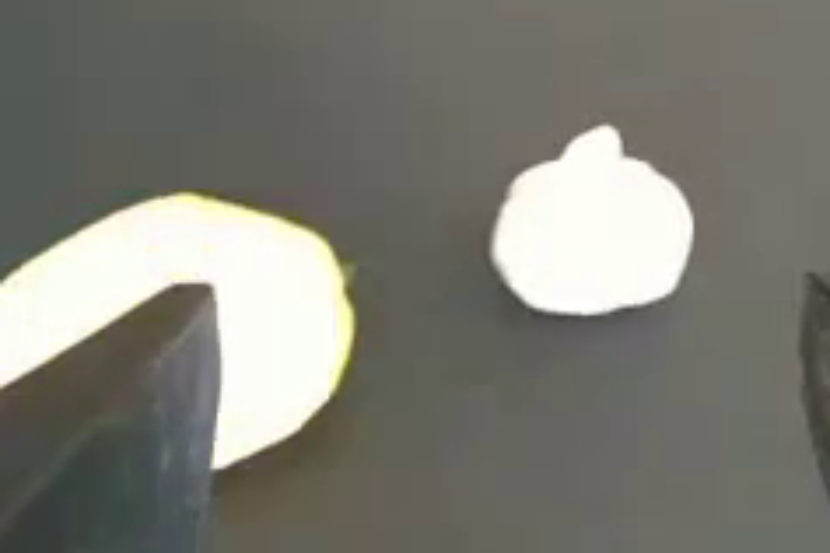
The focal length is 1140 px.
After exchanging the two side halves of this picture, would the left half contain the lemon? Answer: no
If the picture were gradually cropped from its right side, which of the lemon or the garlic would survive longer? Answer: the lemon
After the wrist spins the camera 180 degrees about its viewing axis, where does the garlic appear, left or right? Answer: left
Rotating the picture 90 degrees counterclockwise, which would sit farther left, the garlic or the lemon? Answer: the garlic
